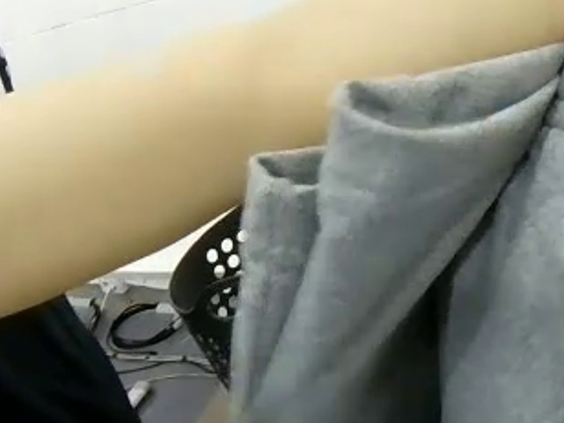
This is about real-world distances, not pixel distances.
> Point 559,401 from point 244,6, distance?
192.9 cm
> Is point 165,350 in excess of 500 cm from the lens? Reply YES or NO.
NO
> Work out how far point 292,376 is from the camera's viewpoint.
12.4 cm
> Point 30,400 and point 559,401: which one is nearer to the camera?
Point 559,401
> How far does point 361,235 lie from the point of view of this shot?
11.5 cm
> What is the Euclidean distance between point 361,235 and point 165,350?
242.9 cm
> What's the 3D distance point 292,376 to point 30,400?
52.4 cm
